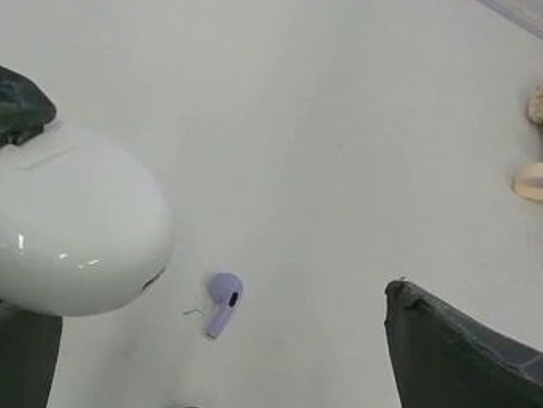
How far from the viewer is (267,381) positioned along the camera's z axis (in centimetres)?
28.9

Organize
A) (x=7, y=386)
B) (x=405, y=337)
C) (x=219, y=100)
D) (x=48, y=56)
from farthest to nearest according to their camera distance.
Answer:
1. (x=219, y=100)
2. (x=48, y=56)
3. (x=405, y=337)
4. (x=7, y=386)

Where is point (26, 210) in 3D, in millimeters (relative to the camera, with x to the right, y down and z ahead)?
(-43, 1, 106)

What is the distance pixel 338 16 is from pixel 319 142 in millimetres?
125

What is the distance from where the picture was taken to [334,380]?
1.000 ft

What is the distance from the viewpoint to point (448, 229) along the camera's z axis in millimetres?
398

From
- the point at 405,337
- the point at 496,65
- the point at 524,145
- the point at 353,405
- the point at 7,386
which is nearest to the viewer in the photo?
the point at 7,386

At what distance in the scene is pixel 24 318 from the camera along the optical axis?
0.119m

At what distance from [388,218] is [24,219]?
296 millimetres

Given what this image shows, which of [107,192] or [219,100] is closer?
[107,192]

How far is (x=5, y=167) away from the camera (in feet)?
0.363

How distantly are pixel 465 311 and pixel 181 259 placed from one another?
0.576ft

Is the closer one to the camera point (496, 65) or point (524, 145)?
point (524, 145)

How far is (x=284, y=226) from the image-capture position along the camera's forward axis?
340 mm

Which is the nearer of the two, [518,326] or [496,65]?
[518,326]

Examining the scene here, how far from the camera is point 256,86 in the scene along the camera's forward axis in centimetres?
38.5

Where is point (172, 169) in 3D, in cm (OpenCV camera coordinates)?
(-5.3, -1.8, 32.6)

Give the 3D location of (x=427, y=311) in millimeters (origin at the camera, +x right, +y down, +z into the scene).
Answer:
(30, 21, 122)

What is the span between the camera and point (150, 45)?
1.190 feet

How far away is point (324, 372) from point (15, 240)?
8.91 inches

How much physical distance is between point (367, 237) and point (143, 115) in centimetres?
14.5

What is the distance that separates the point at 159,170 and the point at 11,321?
0.212 metres

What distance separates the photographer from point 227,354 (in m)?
0.286
